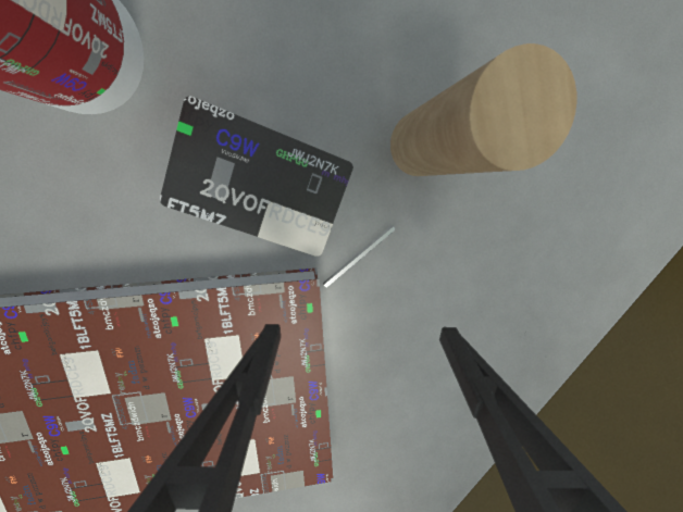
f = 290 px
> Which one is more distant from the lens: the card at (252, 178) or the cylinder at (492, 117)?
the card
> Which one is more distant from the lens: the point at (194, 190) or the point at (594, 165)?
the point at (594, 165)
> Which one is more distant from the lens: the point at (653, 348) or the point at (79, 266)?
the point at (653, 348)
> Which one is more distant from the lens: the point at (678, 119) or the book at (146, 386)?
the point at (678, 119)
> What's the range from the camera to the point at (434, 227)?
around 0.166 metres
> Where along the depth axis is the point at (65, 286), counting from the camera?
around 0.147 metres
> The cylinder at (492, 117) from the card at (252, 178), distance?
around 0.109 metres
